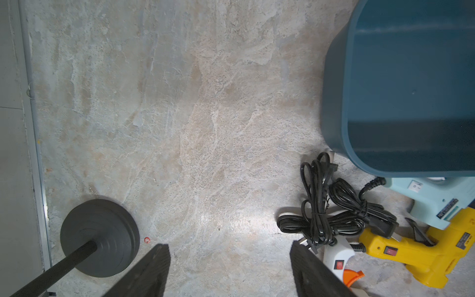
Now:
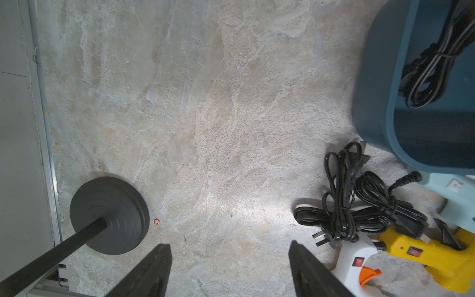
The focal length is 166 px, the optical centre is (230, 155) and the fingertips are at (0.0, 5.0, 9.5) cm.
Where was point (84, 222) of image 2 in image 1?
[74, 246]
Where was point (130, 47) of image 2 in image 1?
[117, 79]
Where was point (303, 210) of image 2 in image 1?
[286, 218]
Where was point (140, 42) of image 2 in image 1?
[126, 75]
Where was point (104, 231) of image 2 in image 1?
[94, 253]
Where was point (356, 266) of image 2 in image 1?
[338, 269]
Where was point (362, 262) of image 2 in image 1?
[342, 265]
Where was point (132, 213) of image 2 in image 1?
[122, 233]
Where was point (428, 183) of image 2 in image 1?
[391, 186]
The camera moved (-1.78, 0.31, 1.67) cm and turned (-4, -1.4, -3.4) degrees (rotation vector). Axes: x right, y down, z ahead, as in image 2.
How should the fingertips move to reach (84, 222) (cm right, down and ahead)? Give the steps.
Same point in image 1: (74, 246)
Lens distortion: small
With the camera's turn undone = (74, 246) rotated by (4, 1.4, 3.4) degrees = (82, 221)
Disparity in x = 82 - 84 = -2 px, too small to triangulate
Depth by eye ~ 23.0 cm
Right of the camera ~ -20.3 cm
Down from the camera ~ 8.6 cm
From the fingertips = (right, down, depth) - fingertips = (-20.3, 8.6, 23.0) - (0.0, 5.0, 9.5) = (-20.3, 3.6, 13.5) cm
Between the fingers? no
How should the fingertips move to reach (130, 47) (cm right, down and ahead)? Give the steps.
Same point in image 1: (117, 79)
Lens distortion: small, but non-square pixels can throw off triangulation
Depth by eye ~ 19.4 cm
Right of the camera ~ -11.7 cm
Down from the camera ~ -11.8 cm
From the fingertips = (right, down, depth) - fingertips = (-11.7, -11.8, 19.4) - (0.0, 5.0, 9.5) = (-11.7, -16.8, 9.9) cm
Between the fingers? no
